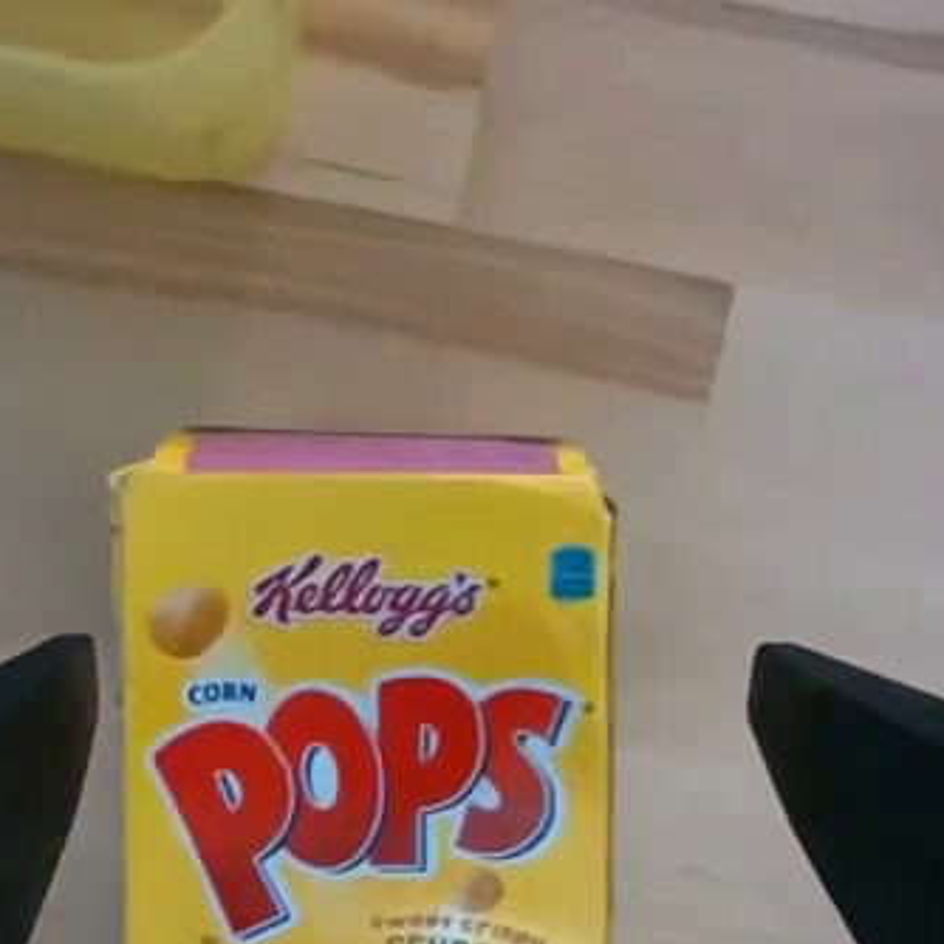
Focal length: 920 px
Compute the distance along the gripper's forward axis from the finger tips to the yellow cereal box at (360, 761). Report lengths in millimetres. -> roughly 18 millimetres
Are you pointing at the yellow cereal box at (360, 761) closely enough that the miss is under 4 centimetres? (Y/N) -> Y
